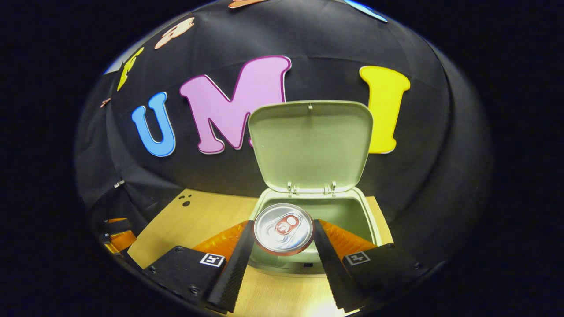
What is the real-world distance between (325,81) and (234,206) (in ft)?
2.140

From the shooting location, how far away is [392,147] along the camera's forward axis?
0.347 meters

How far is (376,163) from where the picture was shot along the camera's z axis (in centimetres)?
39.7

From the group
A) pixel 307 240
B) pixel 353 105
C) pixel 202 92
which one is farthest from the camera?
pixel 202 92

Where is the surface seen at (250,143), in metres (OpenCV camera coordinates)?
(-0.092, -0.066, 0.407)

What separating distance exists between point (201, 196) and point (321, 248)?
0.803 meters

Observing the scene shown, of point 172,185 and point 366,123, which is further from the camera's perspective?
point 172,185

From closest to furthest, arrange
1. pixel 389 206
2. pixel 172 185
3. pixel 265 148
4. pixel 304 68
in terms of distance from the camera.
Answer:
pixel 265 148 < pixel 304 68 < pixel 389 206 < pixel 172 185

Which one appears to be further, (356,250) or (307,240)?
(307,240)

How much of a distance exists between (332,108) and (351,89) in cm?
19.0

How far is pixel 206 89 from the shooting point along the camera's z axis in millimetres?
303

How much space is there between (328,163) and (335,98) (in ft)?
0.644

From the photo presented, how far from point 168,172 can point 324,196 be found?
781mm

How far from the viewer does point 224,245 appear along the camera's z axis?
0.272 ft

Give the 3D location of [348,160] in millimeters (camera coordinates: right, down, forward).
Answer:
(109, -6, 216)

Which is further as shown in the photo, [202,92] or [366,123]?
[202,92]

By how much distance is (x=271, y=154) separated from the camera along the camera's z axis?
234 millimetres

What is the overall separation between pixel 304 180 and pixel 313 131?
0.109 meters

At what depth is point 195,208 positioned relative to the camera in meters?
0.602

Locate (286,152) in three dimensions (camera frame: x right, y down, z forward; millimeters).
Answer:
(7, -19, 227)

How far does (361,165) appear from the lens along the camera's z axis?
0.217 m

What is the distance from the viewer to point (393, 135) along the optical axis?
0.321m

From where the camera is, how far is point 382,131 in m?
0.321
